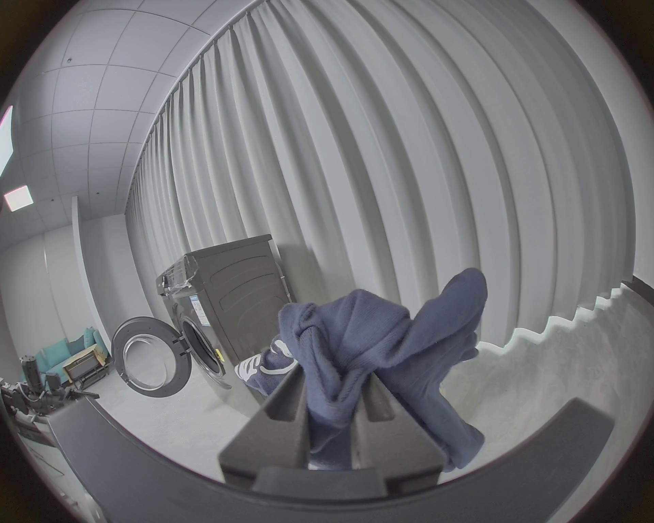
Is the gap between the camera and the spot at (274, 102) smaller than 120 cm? Yep
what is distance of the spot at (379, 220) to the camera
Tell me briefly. It's 75.9 cm away.
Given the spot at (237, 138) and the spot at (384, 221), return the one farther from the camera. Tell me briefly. The spot at (237, 138) is farther.
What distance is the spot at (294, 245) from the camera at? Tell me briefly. 94.0 cm from the camera.
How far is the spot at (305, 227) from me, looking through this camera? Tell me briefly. Depth: 89.2 cm.
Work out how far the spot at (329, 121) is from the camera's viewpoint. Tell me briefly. Around 65.4 cm.
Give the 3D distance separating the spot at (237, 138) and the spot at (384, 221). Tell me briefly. approx 103.2 cm
